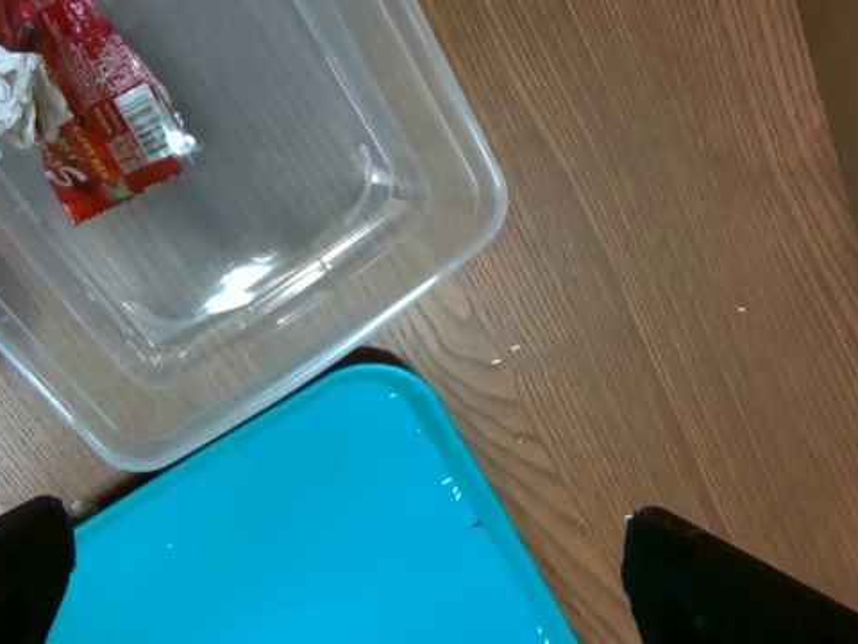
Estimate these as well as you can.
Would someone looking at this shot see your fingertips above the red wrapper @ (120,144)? No.
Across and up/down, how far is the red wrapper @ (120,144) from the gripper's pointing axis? You'd move 10.3 cm left and 3.0 cm up.
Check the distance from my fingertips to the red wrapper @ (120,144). Looks like 22.6 cm.
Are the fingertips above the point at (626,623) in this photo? Yes.
